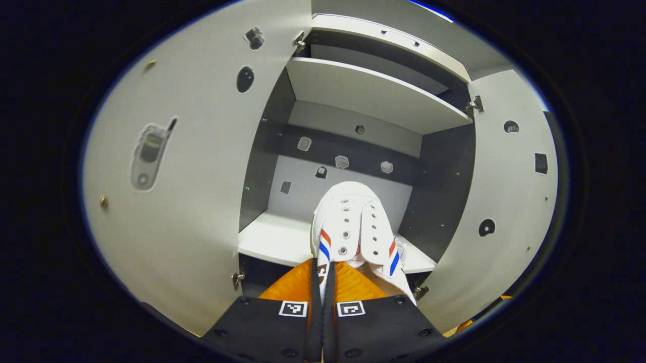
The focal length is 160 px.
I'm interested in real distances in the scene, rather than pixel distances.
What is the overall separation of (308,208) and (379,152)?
0.180m

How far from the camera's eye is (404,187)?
0.979 ft

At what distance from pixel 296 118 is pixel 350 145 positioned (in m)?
0.114

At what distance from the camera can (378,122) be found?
0.276 meters

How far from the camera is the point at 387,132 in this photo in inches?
11.02

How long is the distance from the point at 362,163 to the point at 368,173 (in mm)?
23

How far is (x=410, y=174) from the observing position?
29.4 cm

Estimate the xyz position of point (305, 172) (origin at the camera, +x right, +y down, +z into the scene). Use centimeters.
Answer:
(-3.0, -2.4, 28.6)

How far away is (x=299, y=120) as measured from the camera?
0.271 meters

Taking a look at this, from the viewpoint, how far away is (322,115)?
0.890ft

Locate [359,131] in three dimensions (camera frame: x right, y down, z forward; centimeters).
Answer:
(6.8, -11.0, 27.8)

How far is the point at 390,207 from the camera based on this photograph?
30.5 cm

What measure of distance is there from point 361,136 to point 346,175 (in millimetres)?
87

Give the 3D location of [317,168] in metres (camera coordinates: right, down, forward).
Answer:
(-0.008, -0.032, 0.285)

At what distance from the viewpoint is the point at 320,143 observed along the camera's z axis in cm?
27.8

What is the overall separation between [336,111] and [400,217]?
27.5 cm

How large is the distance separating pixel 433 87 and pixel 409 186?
27.7cm

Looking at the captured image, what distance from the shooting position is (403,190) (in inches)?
11.78
